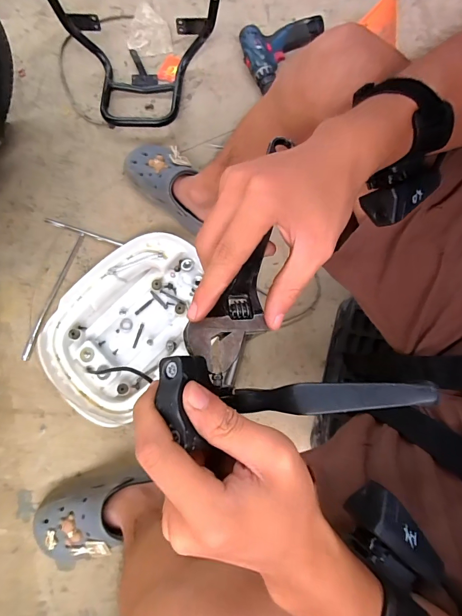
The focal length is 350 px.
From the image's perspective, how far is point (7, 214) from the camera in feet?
2.299

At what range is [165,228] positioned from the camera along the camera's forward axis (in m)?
0.718

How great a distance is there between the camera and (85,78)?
2.460 feet

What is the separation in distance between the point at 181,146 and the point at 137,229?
8.27 inches

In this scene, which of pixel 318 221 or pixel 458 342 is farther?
pixel 458 342

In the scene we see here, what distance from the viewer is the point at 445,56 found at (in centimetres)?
25.8

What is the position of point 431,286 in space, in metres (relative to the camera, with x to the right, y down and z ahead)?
(0.200, -0.025, 0.371)

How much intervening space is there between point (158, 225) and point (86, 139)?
264mm

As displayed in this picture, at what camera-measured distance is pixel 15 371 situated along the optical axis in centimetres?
66.3

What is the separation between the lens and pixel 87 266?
0.700 meters

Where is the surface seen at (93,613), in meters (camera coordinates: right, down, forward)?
(-0.235, 0.503, 0.615)

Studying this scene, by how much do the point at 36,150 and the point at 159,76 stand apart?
0.324 meters

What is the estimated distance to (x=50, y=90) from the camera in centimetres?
74.5

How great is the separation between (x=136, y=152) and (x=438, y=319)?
0.600 m

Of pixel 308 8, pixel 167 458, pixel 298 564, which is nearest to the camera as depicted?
pixel 167 458

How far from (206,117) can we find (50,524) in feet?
2.759

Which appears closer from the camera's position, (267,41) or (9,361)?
(9,361)

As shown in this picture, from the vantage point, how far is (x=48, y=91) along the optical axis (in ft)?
2.442

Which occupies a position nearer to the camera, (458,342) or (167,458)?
(167,458)

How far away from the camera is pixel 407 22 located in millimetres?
809

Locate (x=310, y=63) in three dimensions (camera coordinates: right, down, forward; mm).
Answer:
(73, -231, 316)

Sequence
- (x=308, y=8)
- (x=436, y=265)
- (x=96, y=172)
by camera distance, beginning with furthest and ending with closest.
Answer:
(x=308, y=8) → (x=96, y=172) → (x=436, y=265)

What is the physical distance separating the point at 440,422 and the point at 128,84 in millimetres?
850
